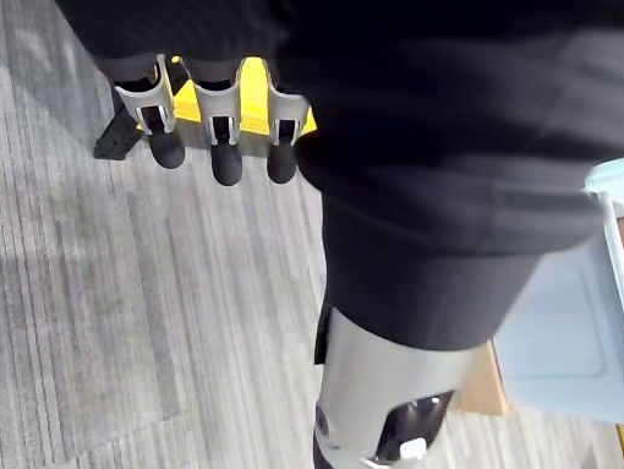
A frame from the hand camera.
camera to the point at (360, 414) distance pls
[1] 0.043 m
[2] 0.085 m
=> 2
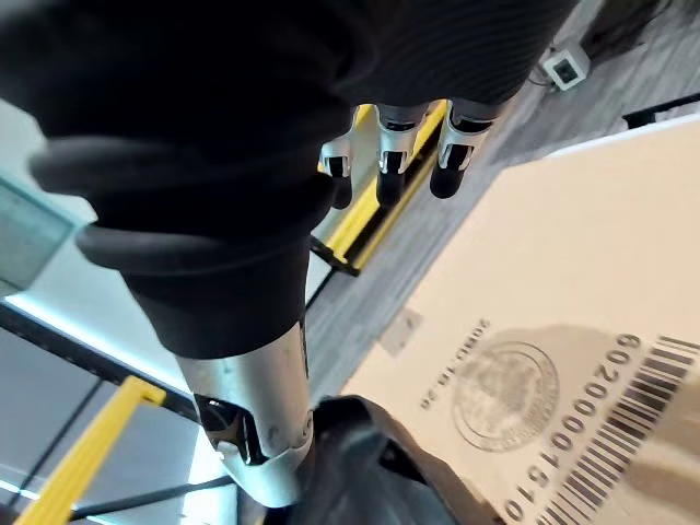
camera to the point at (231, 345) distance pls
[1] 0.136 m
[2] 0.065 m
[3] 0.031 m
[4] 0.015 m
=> 2
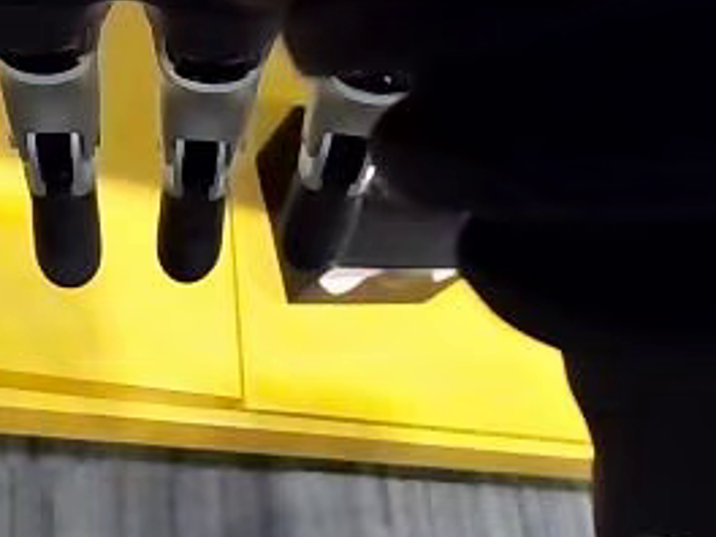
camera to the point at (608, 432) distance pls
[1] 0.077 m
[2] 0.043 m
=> 1
